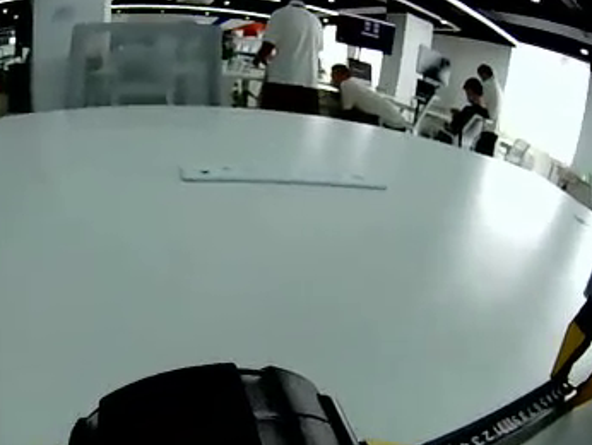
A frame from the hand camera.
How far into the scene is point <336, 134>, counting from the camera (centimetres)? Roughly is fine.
86 cm.
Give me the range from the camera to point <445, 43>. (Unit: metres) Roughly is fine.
6.06 m.
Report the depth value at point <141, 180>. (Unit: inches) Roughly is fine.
15 in.
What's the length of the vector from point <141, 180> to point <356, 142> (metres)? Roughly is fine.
0.54 m.
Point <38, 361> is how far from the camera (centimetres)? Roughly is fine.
15 cm.
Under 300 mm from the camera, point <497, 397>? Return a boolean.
True
